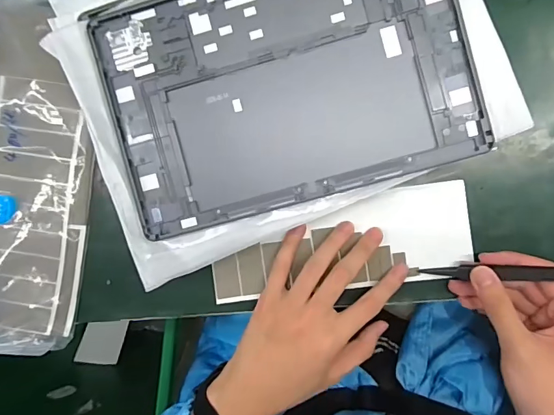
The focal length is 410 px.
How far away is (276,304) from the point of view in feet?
1.113

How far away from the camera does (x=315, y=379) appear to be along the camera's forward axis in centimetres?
33.0

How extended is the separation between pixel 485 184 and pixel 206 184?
0.741 feet

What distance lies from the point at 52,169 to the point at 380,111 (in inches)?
10.99

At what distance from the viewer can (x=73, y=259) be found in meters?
0.381

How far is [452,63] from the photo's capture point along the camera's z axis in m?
0.276

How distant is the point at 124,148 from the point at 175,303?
5.55 inches

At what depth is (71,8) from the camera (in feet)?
1.026

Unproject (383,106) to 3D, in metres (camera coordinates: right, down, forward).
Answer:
(0.076, -0.073, 0.287)

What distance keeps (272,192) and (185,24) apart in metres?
0.137

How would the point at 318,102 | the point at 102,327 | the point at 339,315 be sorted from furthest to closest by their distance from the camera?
the point at 102,327 > the point at 339,315 > the point at 318,102

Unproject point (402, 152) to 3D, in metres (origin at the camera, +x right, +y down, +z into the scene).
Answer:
(0.089, -0.040, 0.285)

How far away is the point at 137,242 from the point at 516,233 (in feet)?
0.989

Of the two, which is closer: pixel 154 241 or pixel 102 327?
pixel 154 241

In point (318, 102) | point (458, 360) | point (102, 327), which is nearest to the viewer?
point (318, 102)

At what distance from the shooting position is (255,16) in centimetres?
29.2

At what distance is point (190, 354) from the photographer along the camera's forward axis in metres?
0.593

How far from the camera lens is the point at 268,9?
0.952ft

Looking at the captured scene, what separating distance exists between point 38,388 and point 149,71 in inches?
25.04

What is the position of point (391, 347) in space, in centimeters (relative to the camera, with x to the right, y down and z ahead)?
(13.1, 15.8, 47.6)

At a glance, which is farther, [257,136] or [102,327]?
[102,327]

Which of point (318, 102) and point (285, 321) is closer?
point (318, 102)

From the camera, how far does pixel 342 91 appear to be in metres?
0.290
